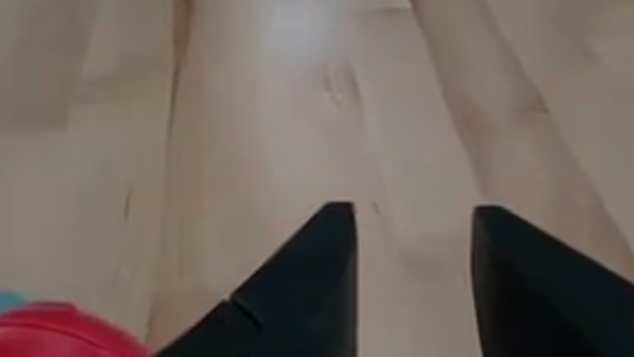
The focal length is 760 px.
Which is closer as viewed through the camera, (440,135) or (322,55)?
(440,135)

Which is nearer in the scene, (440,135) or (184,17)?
(440,135)

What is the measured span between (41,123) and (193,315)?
0.14 m

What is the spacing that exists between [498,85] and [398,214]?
0.12 meters

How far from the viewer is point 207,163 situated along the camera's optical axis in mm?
339

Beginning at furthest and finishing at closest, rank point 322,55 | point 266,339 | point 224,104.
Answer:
point 322,55 > point 224,104 > point 266,339

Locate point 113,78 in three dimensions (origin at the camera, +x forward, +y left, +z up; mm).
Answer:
(389, 103, 51)

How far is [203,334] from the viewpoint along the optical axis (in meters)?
0.07

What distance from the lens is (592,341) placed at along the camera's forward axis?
6.7 centimetres

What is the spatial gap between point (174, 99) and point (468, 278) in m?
0.17

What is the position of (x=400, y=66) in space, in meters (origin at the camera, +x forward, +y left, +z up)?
(0.402, -0.045, 0.060)

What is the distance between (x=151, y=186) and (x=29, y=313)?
0.369ft

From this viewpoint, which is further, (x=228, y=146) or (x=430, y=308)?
(x=228, y=146)

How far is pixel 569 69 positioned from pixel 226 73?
18.5 centimetres

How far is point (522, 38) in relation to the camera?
0.43 meters

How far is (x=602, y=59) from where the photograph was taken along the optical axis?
0.41m

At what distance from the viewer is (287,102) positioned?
377mm

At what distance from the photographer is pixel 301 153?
346 mm

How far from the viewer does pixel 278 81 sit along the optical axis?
15.35 inches

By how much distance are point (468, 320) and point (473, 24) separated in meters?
0.22

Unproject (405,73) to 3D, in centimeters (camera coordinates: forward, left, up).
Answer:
(39.8, -4.7, 5.5)

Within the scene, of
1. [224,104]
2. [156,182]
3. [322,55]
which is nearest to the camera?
[156,182]

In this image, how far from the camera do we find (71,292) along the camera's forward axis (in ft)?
0.93
